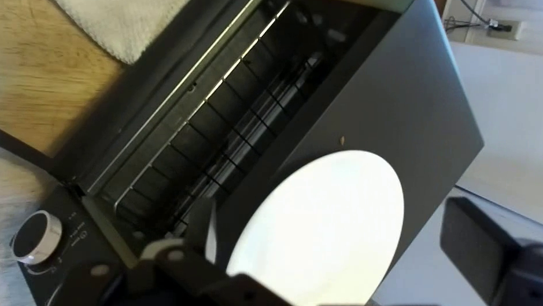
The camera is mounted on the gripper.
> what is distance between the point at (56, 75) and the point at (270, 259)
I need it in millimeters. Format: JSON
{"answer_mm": 244}
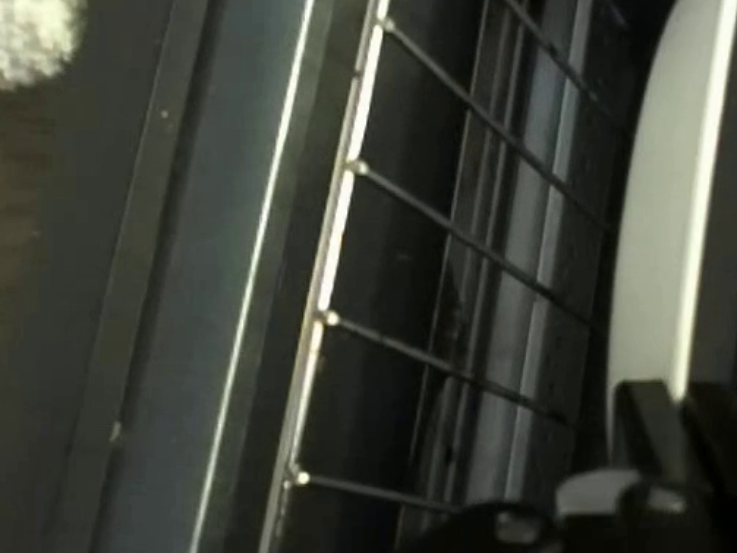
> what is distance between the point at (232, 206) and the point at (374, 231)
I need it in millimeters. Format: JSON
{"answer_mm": 71}
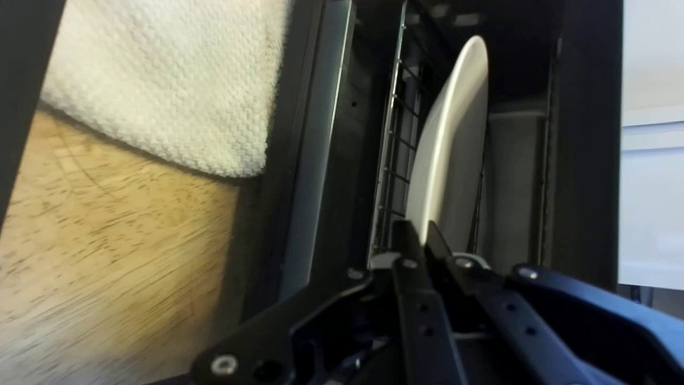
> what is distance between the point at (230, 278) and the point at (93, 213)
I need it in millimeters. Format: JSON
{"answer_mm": 90}
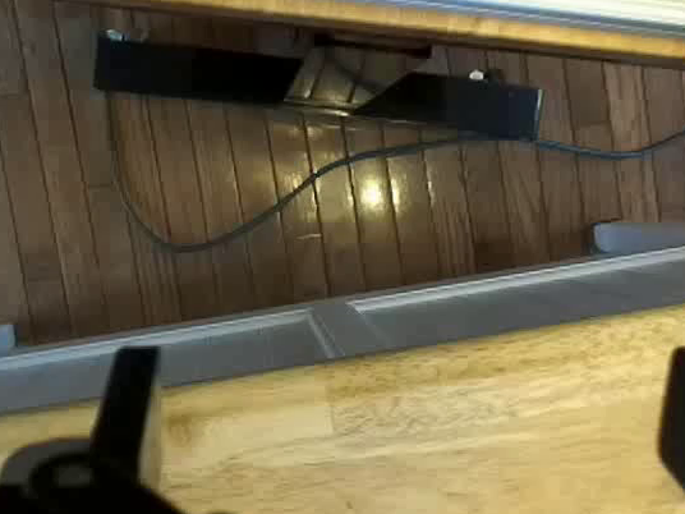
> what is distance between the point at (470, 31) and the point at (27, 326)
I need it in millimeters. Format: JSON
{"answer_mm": 888}
